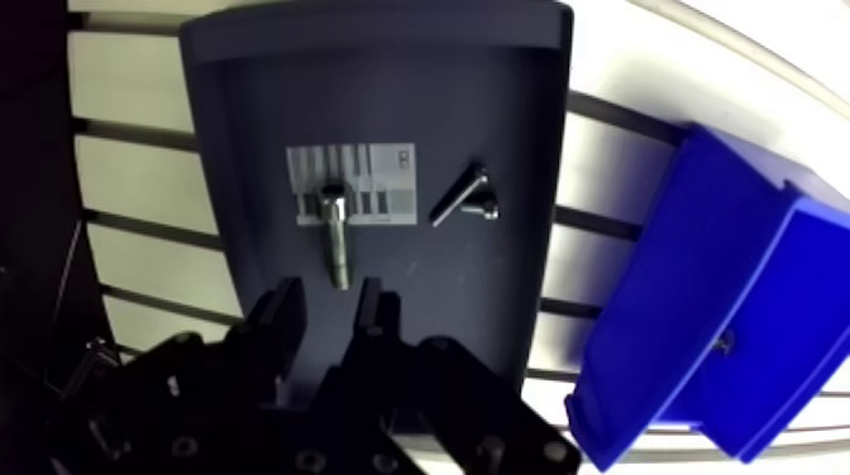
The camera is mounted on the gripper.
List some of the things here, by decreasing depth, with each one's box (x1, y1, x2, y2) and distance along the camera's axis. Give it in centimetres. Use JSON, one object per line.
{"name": "silver metal bolt", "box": [460, 201, 500, 221], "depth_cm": 18.8}
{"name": "silver metal bolt", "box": [317, 183, 350, 291], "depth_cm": 17.9}
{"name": "dark gray tray", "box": [181, 0, 572, 397], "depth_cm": 16.7}
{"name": "blue plastic bin", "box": [565, 126, 850, 470], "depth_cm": 13.8}
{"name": "silver metal bolt", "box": [544, 441, 569, 464], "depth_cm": 9.0}

